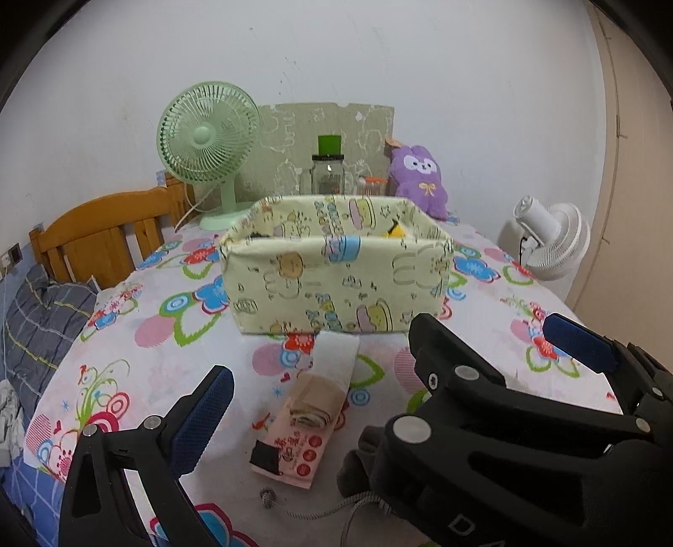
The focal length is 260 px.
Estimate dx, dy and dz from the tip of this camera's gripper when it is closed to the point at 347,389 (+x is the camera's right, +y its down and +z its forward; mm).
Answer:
(6, 34, 47)

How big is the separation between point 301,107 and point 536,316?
2.202 ft

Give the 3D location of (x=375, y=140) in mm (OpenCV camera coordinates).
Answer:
(96, -408, 601)

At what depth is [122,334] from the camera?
8.92 inches

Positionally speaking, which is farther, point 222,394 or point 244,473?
point 244,473

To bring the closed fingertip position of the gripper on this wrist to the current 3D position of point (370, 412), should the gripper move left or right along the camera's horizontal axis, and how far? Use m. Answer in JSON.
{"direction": "right", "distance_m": 0.023}

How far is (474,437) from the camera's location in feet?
0.144

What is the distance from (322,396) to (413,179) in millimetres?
553

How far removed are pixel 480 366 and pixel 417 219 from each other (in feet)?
0.761

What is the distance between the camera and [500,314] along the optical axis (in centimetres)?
26.9

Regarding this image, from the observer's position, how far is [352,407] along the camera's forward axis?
0.588 feet

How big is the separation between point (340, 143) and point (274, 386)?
0.502m

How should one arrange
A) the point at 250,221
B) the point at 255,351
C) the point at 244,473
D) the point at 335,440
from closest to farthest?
the point at 244,473 < the point at 335,440 < the point at 255,351 < the point at 250,221

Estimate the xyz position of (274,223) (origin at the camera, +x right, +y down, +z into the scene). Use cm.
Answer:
(-8.4, -9.1, 32.2)

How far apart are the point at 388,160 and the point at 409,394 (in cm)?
63.3

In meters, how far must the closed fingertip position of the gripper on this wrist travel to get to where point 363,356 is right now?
0.095

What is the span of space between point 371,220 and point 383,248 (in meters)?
0.147

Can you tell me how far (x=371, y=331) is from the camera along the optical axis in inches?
9.38

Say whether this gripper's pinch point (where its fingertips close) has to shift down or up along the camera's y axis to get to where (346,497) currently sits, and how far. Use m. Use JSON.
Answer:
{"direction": "down", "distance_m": 0.076}

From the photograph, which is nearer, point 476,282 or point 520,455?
point 520,455

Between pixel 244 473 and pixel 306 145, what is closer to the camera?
pixel 244 473

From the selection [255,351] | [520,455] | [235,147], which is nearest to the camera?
[520,455]

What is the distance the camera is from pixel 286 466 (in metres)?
0.130

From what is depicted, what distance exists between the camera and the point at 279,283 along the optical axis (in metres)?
0.205

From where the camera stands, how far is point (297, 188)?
25.73 inches

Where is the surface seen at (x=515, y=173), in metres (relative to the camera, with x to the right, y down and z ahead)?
(0.601, -0.412, 0.662)

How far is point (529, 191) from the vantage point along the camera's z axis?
70.0 centimetres
